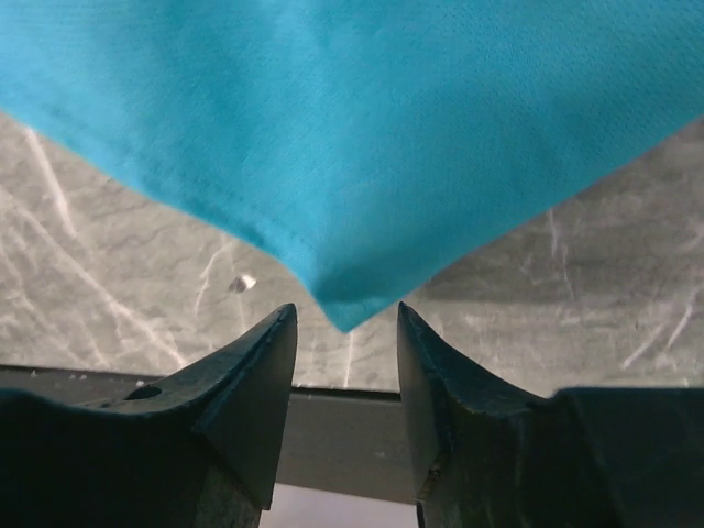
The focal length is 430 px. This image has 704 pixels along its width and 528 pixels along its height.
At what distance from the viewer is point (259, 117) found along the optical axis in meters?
0.121

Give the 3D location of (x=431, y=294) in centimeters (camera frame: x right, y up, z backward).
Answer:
(2.5, -1.2, -15.4)

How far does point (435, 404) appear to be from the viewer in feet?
0.233

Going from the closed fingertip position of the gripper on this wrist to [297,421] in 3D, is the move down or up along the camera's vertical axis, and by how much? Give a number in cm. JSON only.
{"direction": "down", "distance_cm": 7.2}

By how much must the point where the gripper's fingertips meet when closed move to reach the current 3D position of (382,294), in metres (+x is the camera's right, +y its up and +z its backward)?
(0.013, 0.007, -0.008)

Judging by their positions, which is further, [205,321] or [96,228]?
[205,321]

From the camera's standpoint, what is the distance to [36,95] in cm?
11.6

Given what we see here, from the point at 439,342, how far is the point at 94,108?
0.112 m

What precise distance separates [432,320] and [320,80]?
0.308 feet

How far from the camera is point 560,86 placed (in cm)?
9.7

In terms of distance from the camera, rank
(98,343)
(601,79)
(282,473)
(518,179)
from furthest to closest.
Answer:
(282,473), (98,343), (518,179), (601,79)

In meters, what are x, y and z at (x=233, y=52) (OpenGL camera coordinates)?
(-0.032, 0.053, -0.108)

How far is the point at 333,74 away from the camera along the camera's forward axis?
4.36 inches

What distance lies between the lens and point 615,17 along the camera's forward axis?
0.086m

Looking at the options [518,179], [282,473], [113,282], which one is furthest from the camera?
[282,473]

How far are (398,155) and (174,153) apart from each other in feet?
0.216

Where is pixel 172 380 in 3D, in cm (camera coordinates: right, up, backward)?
(-3.7, -2.3, -8.4)

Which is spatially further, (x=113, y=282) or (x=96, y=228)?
(x=113, y=282)

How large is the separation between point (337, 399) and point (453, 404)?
0.160m

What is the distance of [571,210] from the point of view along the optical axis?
0.390 ft

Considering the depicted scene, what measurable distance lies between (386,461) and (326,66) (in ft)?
0.701

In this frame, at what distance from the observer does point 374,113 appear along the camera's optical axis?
4.51 inches

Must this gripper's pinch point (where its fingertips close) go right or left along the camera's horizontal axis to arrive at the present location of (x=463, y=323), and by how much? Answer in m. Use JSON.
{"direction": "right", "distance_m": 0.043}

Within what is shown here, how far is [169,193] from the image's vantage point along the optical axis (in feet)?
0.450

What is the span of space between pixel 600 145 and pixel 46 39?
13.8 centimetres

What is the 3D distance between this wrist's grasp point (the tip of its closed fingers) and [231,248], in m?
0.053

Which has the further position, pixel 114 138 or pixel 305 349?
pixel 305 349
